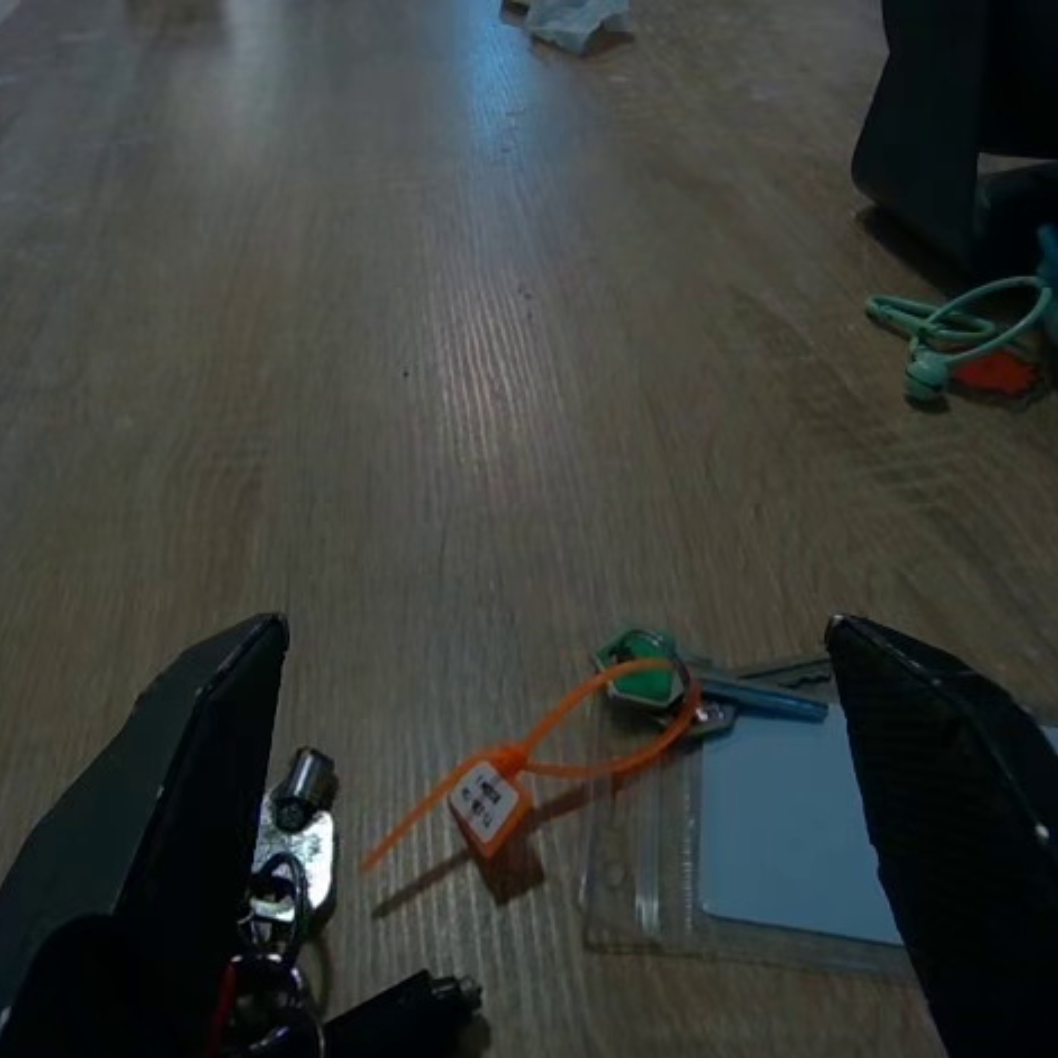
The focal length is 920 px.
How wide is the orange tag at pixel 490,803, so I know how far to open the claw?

1.5 cm

